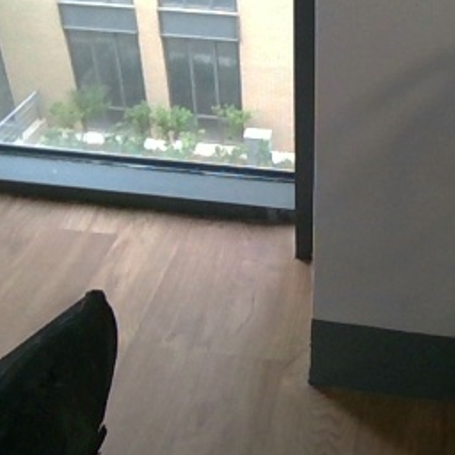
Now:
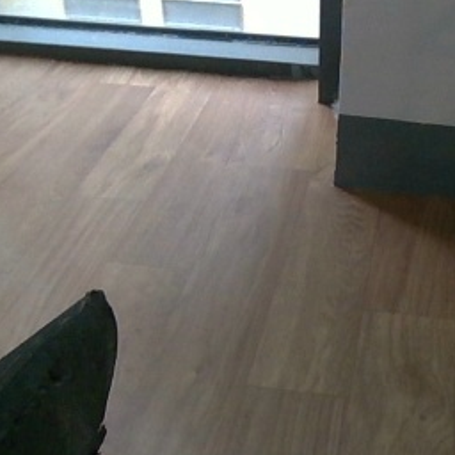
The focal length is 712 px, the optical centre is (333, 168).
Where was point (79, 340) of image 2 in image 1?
on the gripper
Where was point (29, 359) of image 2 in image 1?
on the gripper
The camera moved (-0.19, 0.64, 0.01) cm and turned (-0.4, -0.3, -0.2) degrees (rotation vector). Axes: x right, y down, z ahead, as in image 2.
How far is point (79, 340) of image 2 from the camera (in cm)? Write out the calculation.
Match in image 1: it moves with the camera, so can't triangulate
Depth by eye: about 8.7 cm
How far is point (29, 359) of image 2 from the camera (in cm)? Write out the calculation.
Match in image 1: it moves with the camera, so can't triangulate
Depth by eye: about 8.1 cm
